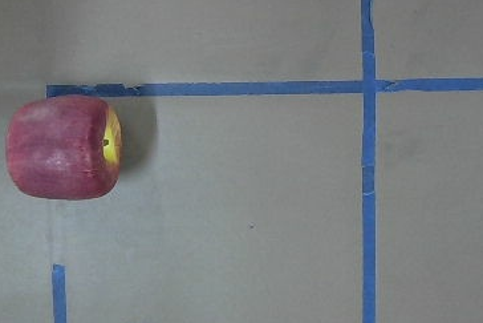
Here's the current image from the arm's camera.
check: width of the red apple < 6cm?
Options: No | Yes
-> No
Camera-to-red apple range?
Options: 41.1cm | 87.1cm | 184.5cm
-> 41.1cm
